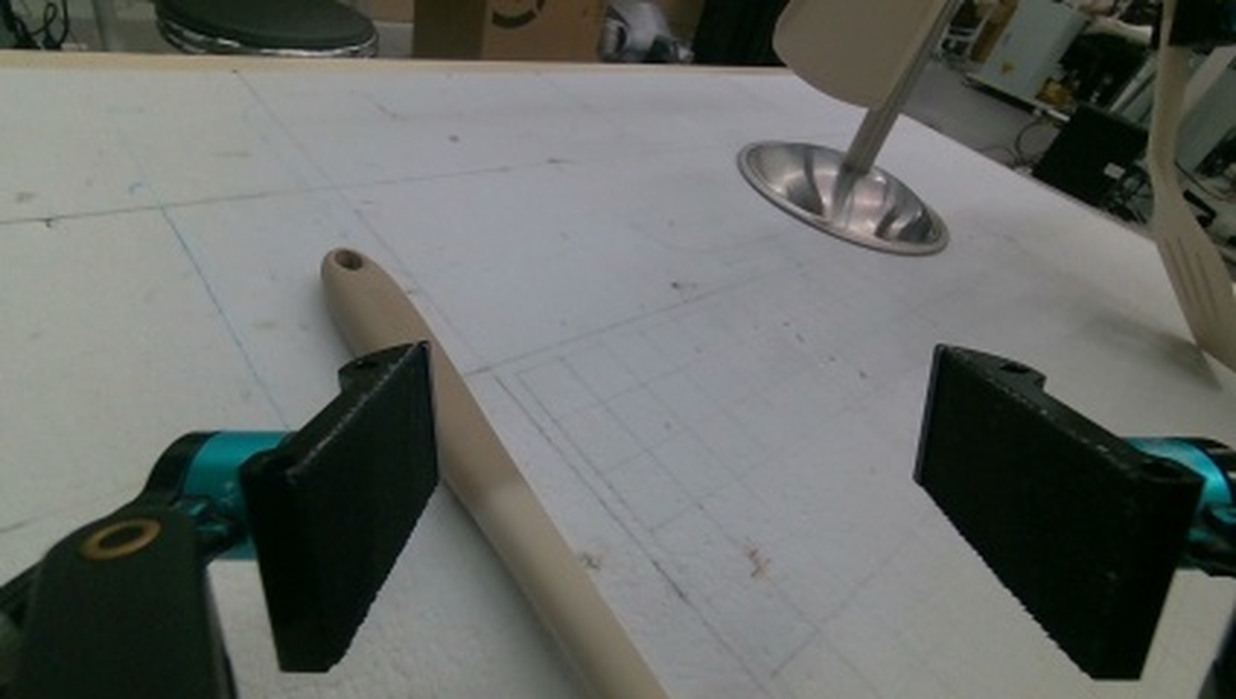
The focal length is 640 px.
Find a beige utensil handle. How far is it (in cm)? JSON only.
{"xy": [380, 321], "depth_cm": 19.6}
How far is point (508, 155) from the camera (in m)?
0.344
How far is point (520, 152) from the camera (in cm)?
35.0
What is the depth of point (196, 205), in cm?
24.3
